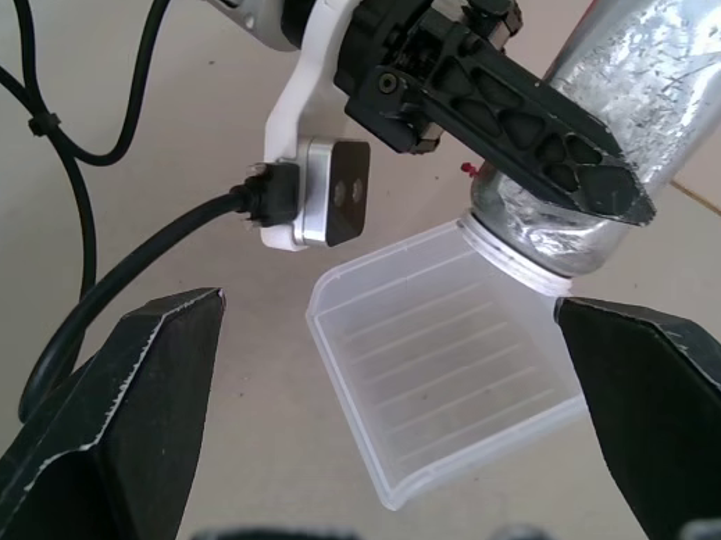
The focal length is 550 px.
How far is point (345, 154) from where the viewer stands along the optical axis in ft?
0.632

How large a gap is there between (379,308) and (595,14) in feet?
0.556

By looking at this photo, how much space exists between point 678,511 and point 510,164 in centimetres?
10.4

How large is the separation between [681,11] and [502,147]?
5.8cm

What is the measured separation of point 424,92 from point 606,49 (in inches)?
2.06

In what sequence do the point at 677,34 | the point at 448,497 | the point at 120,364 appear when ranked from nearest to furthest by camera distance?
the point at 120,364, the point at 677,34, the point at 448,497

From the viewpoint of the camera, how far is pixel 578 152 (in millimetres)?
150

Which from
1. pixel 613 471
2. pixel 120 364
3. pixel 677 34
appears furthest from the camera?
pixel 677 34

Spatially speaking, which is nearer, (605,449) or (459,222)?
(605,449)

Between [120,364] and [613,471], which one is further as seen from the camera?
[613,471]

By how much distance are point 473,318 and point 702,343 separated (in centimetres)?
20.8

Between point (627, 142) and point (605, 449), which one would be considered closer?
point (605, 449)

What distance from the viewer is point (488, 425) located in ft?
0.813

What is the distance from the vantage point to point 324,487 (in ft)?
0.777

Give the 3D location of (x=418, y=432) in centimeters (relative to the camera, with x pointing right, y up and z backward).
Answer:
(2.6, -7.2, -24.7)

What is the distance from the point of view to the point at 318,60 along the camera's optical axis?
0.171 meters

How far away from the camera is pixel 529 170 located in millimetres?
155

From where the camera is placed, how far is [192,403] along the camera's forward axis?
0.084 meters

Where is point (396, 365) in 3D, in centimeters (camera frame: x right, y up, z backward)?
(1.7, -4.6, -26.7)

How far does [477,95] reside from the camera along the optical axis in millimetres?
154

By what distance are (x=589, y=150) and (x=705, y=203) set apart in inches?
8.29

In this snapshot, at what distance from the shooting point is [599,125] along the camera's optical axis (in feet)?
0.492

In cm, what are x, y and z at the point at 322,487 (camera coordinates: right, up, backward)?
(-1.6, -9.3, -23.7)
